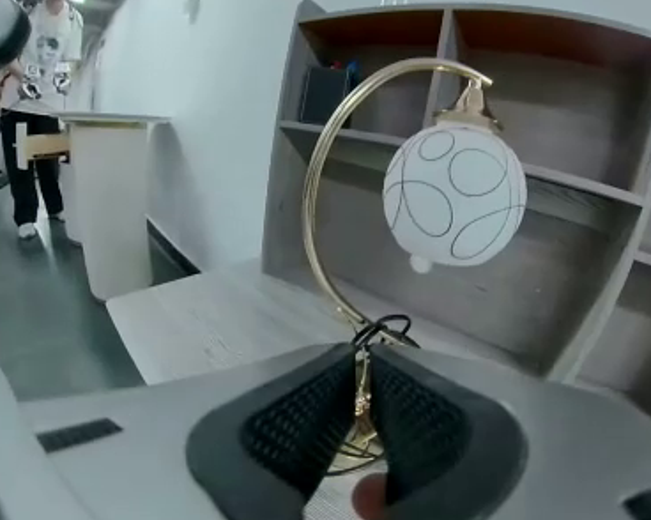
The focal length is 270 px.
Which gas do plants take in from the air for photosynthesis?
Carbon dioxide
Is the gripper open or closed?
The gripper's jaws look mostly closed, with a narrow gap between them.
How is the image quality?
Bright, but slightly soft and blurry
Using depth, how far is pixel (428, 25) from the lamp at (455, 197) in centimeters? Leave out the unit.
36.6
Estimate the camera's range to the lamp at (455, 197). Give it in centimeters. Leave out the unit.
16.9
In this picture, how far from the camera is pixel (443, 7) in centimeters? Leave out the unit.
25.0
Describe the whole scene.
A dark gripper points toward a lamp with a curved gold stand and a round white shade, on a light-coloured surface in front of grey shelves. On the left, a person in a white top and black trousers stands near a pale table in a room with white walls and a grey floor.
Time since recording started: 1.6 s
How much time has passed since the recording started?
1.6 seconds have passed since the recording started.
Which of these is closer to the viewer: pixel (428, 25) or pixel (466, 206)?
pixel (466, 206)
